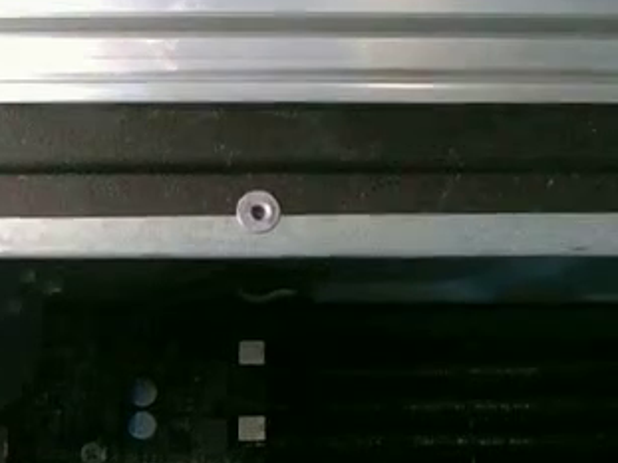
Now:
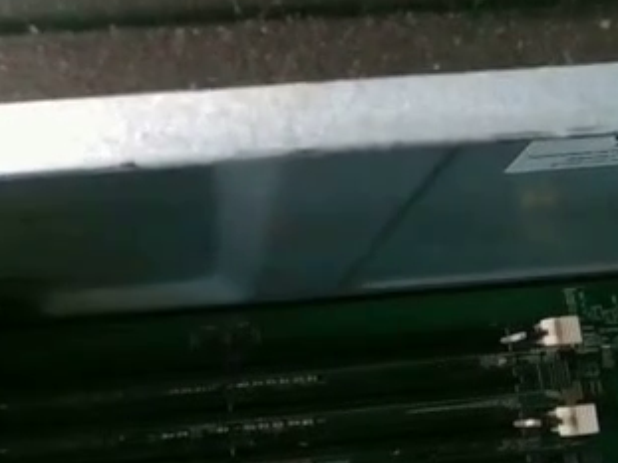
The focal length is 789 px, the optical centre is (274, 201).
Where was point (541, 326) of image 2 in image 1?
out of view
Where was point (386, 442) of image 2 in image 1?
[594, 427]
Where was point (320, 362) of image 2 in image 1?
[541, 357]
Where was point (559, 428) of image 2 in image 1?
out of view
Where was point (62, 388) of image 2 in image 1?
[329, 361]
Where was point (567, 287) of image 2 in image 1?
out of view
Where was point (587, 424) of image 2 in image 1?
out of view
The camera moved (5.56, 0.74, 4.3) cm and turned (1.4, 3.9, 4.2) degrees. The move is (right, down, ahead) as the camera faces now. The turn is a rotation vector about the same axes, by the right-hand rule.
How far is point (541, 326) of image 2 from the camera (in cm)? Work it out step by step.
In image 1: out of view, so can't triangulate
Depth ≈ 18.6 cm
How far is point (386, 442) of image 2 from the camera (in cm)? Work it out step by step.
In image 1: (594, 427)
Lens distortion: small
Without the rotation = (594, 427) rotated by (-1.4, -3.9, -4.2) degrees = (551, 420)
Parallax in x = 551 - 386 = 165 px
Pixels from centre = 551 - 274 = 277 px
Depth = (focal length * move right - pixels from centre * move ahead) / parallax = (789 * 5.56 - 277 * 4.3) / 165 = (4386.84 - 1191.1) / 165 = 3195.74 / 165 = 19.4 cm
